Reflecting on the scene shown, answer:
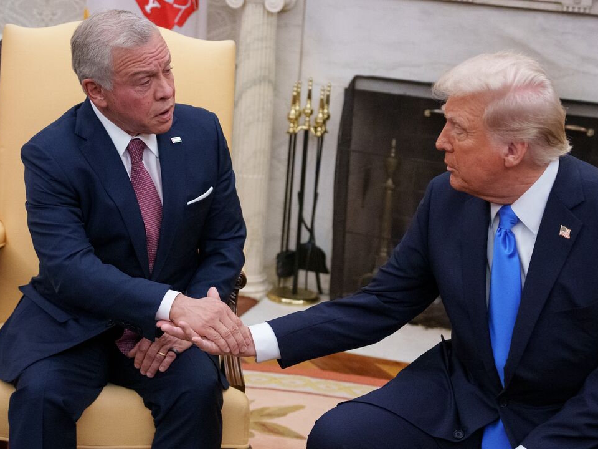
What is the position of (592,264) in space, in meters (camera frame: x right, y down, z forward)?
(0.63, 0.09, 1.76)

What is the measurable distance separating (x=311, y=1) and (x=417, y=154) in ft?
3.20

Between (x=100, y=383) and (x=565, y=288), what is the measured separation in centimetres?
112

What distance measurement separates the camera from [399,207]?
167 inches

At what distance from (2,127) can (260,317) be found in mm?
1859

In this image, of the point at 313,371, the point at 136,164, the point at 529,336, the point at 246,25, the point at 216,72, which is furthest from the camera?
the point at 246,25

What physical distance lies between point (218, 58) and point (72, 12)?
2440 millimetres

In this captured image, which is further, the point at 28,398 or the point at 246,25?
the point at 246,25

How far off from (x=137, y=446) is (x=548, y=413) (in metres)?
0.97

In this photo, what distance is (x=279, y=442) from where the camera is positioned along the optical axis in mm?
2852

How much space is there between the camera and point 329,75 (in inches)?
170

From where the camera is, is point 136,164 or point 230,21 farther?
point 230,21

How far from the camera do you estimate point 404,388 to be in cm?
196

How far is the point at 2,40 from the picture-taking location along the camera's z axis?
8.52 feet

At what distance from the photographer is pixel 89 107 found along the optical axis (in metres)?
2.20

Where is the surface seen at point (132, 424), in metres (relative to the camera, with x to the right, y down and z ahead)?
(-0.40, 0.48, 1.97)

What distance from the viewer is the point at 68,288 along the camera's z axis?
79.3 inches

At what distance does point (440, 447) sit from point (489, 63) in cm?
87

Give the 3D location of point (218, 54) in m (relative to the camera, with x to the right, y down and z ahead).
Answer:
(-0.25, -0.54, 2.59)

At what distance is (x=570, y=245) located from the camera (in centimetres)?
178

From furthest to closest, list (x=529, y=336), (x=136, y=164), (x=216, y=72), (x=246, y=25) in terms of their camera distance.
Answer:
(x=246, y=25) > (x=216, y=72) > (x=136, y=164) > (x=529, y=336)

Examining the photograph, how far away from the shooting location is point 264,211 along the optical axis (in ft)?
14.4
